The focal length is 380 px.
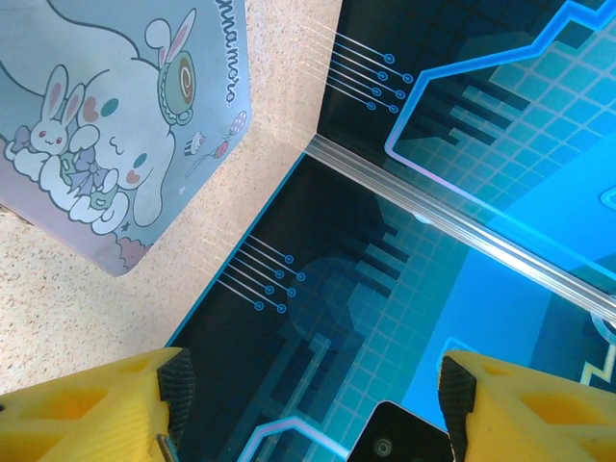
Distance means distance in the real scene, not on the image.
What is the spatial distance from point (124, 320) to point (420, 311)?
0.54m

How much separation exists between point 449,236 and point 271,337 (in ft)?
1.41

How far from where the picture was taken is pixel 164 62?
0.14 m

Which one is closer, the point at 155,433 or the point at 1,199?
the point at 155,433

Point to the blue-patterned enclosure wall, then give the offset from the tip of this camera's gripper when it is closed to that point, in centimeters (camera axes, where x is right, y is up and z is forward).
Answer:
(481,144), offset (29.1, 17.8, 53.2)

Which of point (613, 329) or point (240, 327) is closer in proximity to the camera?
point (240, 327)

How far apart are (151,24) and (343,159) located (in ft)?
2.34

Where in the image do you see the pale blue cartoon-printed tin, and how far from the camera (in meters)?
[115,124], 0.139 meters

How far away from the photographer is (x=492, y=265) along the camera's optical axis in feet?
2.60

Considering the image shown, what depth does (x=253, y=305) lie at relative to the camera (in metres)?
0.72

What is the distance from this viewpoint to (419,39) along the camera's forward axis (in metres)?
0.53

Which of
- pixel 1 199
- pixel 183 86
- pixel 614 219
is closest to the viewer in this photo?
pixel 1 199

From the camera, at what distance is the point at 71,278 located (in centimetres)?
29.1

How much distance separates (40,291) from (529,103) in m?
0.61

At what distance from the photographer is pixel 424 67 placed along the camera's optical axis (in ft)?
1.84

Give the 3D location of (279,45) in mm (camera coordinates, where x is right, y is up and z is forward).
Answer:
(-31, 202, 408)

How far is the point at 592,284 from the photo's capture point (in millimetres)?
765

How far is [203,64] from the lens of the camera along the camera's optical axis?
0.17m

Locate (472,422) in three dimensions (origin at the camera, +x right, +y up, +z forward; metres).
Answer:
(0.033, -0.039, 0.075)
